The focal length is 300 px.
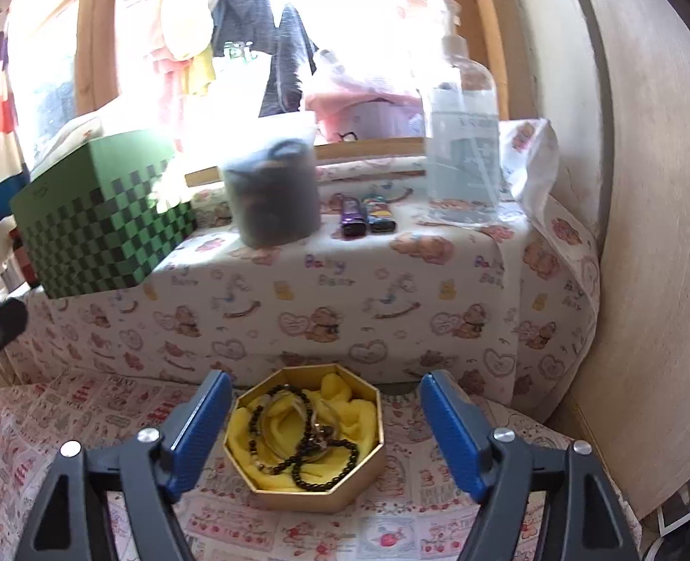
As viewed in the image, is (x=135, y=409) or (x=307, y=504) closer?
(x=307, y=504)

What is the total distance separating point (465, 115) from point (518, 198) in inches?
3.26

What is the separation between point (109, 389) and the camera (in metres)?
0.283

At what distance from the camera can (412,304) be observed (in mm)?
241

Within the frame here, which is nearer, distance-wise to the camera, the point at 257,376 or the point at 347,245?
the point at 347,245

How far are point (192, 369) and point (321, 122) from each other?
13.54 inches

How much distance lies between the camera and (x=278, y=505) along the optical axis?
0.538 ft

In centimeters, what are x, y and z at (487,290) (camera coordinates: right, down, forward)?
(12.1, 0.7, 23.4)

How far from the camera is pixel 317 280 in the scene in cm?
23.3

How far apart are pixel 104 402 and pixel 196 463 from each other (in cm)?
34.1

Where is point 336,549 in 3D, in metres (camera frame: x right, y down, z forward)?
(-0.002, 0.178, 0.140)

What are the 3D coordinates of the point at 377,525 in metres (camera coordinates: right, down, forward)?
(0.025, 0.164, 0.151)

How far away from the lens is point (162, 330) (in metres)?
0.265

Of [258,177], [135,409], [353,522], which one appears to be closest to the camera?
[353,522]

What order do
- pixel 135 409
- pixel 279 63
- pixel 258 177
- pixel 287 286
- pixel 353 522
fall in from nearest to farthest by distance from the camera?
pixel 353 522 < pixel 258 177 < pixel 287 286 < pixel 135 409 < pixel 279 63

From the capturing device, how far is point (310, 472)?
0.598 feet

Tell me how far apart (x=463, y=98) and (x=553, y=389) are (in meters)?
0.312

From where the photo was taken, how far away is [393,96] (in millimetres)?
339

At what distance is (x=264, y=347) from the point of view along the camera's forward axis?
0.877 ft

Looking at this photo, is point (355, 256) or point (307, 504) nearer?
point (307, 504)

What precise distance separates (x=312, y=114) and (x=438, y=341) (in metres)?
0.223

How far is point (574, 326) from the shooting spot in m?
0.239

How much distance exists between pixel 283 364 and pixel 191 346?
0.326 ft
